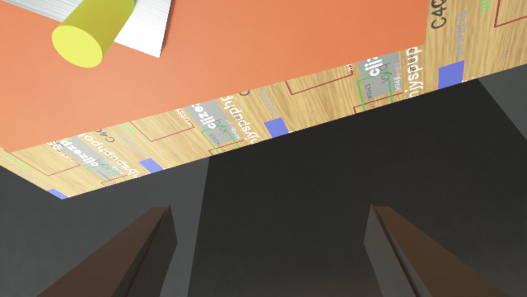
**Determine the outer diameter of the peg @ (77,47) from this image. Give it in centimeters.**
2

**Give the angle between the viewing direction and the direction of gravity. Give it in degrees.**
49

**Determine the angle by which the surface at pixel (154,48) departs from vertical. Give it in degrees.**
90

